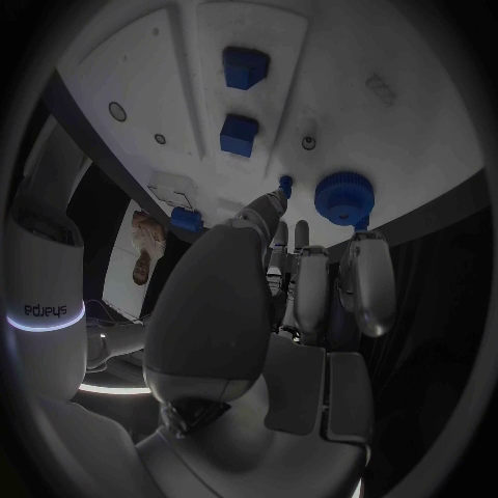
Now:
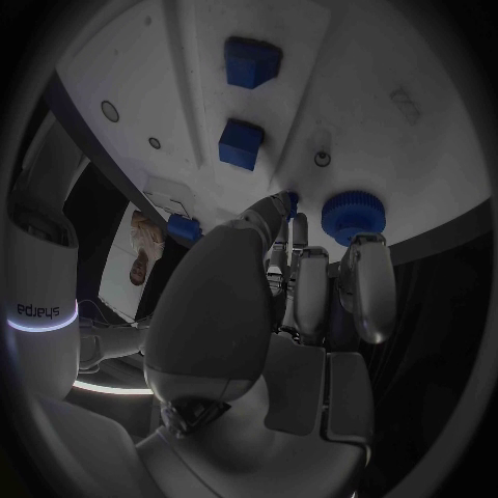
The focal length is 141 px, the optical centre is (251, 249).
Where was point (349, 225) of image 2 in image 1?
[339, 203]
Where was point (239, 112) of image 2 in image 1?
[236, 108]
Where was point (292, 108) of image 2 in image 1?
[280, 102]
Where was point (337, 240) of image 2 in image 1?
[330, 219]
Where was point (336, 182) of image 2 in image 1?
[325, 164]
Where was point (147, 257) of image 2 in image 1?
[149, 256]
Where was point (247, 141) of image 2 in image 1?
[244, 132]
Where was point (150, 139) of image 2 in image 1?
[156, 135]
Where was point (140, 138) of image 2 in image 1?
[146, 135]
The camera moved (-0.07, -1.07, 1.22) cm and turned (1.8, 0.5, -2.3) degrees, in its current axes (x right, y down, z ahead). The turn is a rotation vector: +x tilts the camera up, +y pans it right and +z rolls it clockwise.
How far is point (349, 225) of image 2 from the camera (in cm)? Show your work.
Match in image 1: (339, 203)
Lens distortion: too large to triangulate
Estimated depth ≈ 9.6 cm
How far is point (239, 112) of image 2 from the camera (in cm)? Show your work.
Match in image 1: (236, 108)
Lens distortion: small
With the camera's turn undone = (236, 108) rotated by (-1.8, -0.5, 2.3) degrees = (241, 116)
Shift in y = 116 - 112 = 4 px, too small to triangulate
Estimated depth ≈ 6.4 cm
